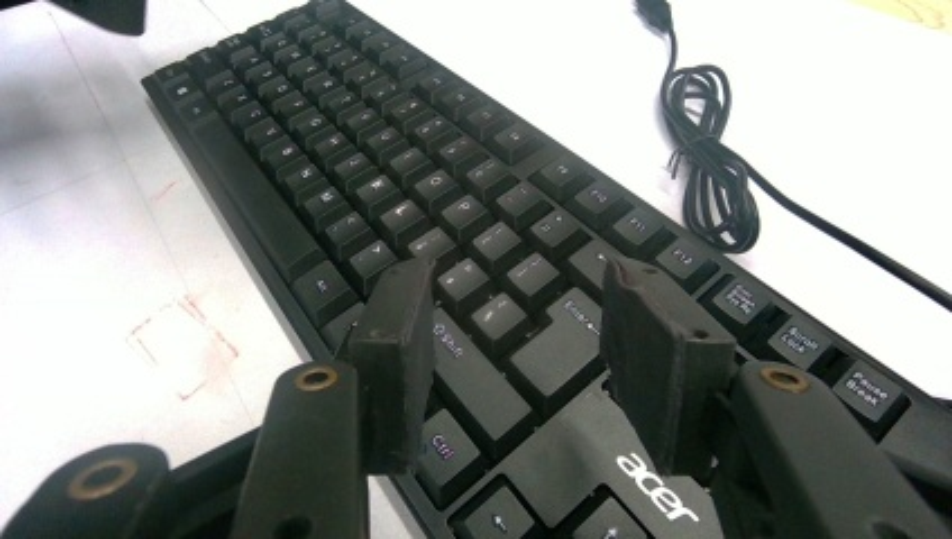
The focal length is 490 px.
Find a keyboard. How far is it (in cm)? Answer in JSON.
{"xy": [369, 167], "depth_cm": 20.3}
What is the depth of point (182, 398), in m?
0.170
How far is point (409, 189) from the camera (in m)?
0.196
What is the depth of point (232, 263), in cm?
20.5
